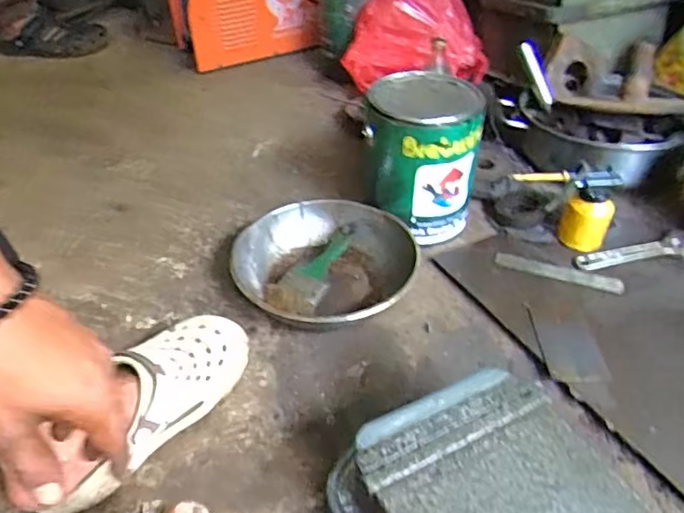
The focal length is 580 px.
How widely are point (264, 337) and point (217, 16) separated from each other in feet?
3.131

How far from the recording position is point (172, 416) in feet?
1.938

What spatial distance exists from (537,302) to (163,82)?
3.643ft

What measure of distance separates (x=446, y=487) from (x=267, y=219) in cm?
50.3

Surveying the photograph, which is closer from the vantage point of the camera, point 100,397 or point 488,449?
point 100,397

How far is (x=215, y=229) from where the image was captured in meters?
0.928

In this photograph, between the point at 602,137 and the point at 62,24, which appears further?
the point at 62,24

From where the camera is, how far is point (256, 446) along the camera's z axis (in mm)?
619

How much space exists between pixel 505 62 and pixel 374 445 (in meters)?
0.956

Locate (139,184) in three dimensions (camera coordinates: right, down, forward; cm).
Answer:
(-37.2, -13.3, 106.1)

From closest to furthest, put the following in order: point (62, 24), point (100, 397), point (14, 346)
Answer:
point (14, 346), point (100, 397), point (62, 24)

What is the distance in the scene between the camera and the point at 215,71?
1428mm

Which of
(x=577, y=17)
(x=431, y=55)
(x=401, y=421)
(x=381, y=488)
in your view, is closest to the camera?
(x=381, y=488)

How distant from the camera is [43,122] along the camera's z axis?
1246 millimetres

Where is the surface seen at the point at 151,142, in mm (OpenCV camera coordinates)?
(-382, -230, 1157)

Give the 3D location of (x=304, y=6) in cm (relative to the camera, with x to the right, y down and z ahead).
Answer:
(-9.2, -60.9, 140.4)

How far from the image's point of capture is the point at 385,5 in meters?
1.174

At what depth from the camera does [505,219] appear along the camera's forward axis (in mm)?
919

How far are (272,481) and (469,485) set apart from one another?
0.222 metres

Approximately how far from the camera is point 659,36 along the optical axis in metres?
1.202

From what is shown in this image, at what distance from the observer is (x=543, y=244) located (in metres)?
0.873

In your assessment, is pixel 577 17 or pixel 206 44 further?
pixel 206 44

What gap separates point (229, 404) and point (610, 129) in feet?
2.451
